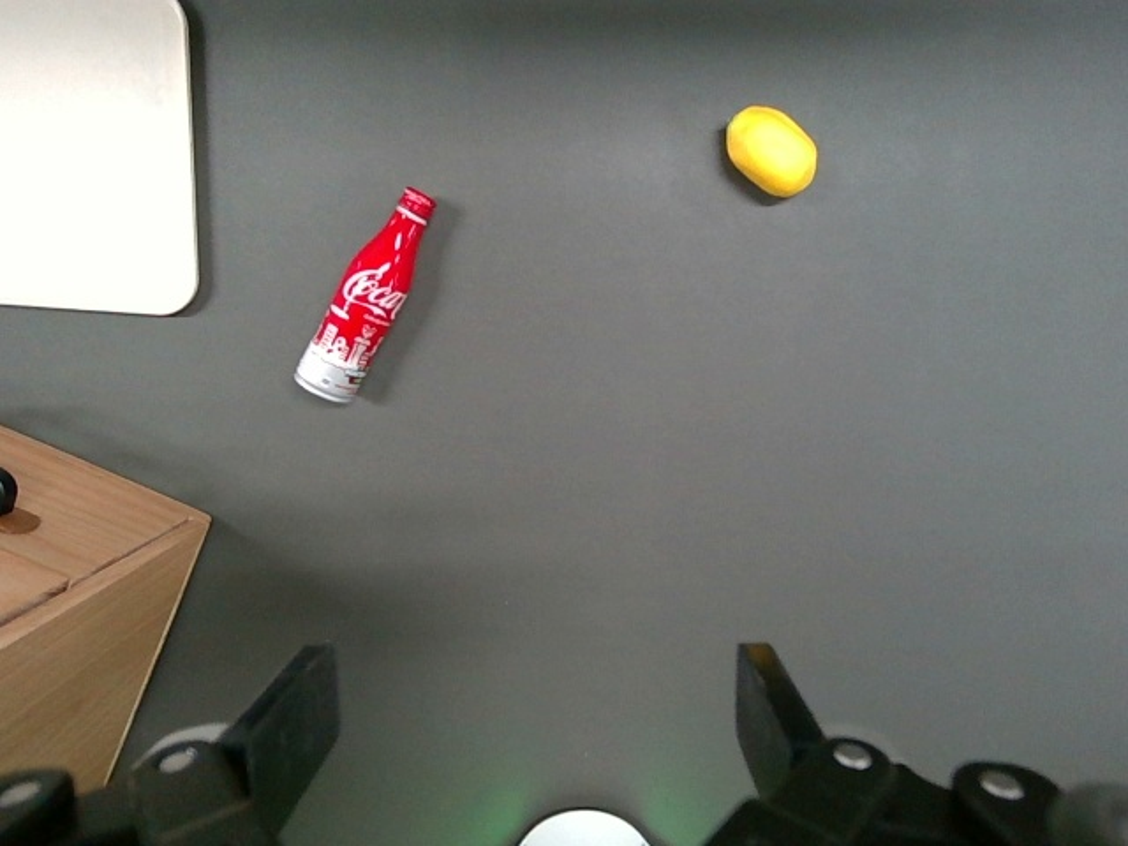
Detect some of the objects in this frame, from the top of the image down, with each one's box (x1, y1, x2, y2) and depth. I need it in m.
1. white rectangular tray: [0, 0, 197, 315]; 0.575 m
2. yellow lemon: [726, 106, 818, 197]; 0.536 m
3. red coca-cola bottle: [294, 187, 435, 404]; 0.549 m
4. wooden box: [0, 428, 210, 791]; 0.493 m

